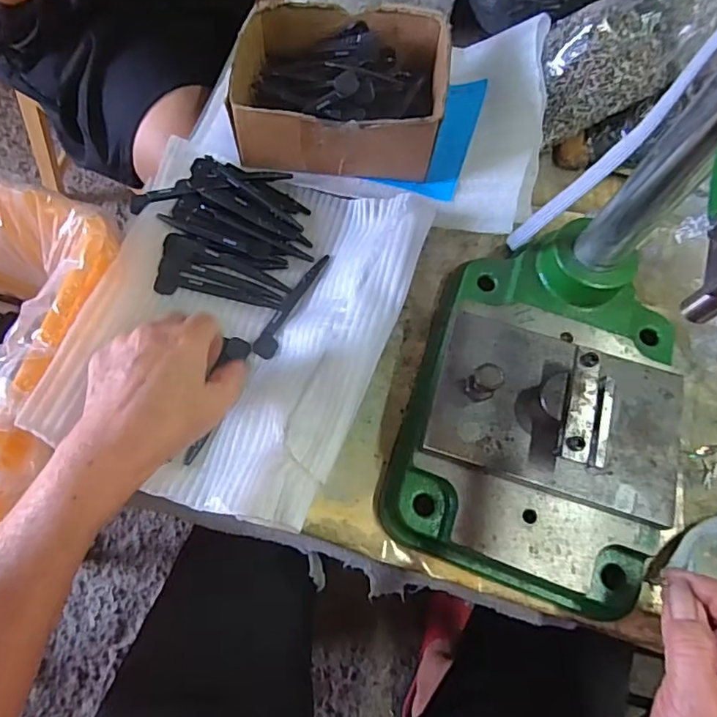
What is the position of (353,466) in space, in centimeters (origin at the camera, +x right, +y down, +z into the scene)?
(-0.5, 7.4, 39.4)

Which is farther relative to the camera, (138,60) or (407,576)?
(138,60)

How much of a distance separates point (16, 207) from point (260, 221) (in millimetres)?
183

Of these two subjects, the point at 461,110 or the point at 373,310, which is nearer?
the point at 373,310

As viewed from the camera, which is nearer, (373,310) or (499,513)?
(499,513)

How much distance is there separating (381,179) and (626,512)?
11.70 inches

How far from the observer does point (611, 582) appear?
1.176 feet

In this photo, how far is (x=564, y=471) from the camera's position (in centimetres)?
35.6

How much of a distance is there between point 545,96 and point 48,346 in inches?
16.55

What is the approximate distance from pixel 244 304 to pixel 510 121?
0.259 m

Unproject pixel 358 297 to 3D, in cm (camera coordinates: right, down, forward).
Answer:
(-0.1, -4.4, 40.3)

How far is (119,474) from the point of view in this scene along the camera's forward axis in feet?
0.909

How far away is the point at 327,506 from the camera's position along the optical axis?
0.379 meters

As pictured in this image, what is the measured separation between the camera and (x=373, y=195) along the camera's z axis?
453mm

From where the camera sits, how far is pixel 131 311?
396 mm

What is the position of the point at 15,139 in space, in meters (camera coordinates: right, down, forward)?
(-0.689, -0.440, 1.053)

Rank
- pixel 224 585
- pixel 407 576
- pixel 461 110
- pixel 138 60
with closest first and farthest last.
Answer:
pixel 407 576 < pixel 224 585 < pixel 461 110 < pixel 138 60

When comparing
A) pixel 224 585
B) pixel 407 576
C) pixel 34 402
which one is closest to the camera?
pixel 34 402

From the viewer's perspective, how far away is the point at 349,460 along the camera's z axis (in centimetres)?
39.4

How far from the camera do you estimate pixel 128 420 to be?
0.287m

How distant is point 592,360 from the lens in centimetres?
35.4

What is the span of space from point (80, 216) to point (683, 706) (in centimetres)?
46.2

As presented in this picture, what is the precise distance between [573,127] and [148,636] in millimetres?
523
